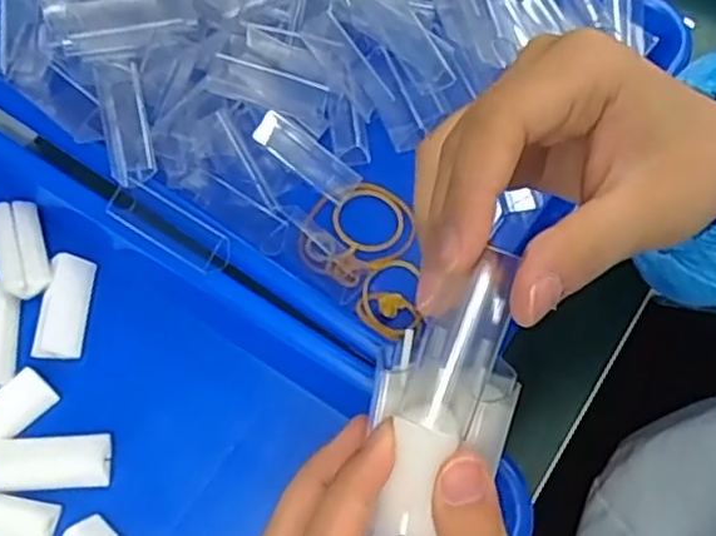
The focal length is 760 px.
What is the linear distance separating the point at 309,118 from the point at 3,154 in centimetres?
14.3

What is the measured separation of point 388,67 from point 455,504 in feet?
0.771

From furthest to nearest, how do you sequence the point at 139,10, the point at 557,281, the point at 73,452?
1. the point at 139,10
2. the point at 73,452
3. the point at 557,281

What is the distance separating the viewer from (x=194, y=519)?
1.046 ft

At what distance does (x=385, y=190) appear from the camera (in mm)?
375

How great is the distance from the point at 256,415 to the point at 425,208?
0.496ft

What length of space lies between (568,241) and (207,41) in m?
0.229

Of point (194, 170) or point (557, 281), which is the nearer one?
point (557, 281)

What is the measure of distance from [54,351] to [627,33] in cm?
32.7

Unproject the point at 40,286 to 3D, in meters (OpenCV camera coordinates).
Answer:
(-0.141, 0.008, 0.346)

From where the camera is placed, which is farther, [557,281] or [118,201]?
[118,201]

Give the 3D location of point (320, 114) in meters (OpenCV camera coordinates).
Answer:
(-0.019, -0.076, 0.377)

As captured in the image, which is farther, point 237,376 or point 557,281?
point 237,376

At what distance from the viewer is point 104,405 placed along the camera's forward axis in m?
0.337

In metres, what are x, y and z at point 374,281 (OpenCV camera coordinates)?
(0.008, 0.006, 0.357)

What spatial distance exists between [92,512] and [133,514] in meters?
0.016

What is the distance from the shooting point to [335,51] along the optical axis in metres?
0.376

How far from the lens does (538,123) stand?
0.202 meters

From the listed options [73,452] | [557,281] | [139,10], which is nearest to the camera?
[557,281]

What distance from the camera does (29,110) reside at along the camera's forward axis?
0.362 metres

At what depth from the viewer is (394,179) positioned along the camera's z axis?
14.88 inches

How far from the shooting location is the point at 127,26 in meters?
0.359

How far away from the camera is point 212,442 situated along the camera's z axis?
333 millimetres
